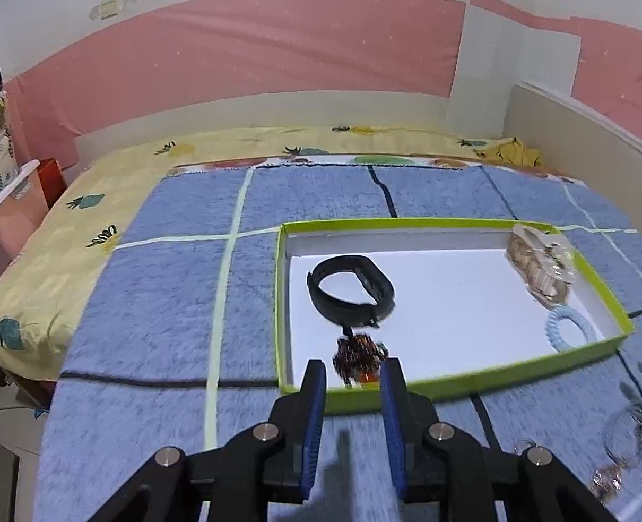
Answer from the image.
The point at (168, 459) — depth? Somewhere near 6 centimeters.
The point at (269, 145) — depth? Somewhere near 120 centimeters.
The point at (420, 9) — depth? Somewhere near 97 centimeters.
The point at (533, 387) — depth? Somewhere near 18 centimeters.
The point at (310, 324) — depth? Somewhere near 23 centimeters.
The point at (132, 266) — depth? Somewhere near 27 centimeters.
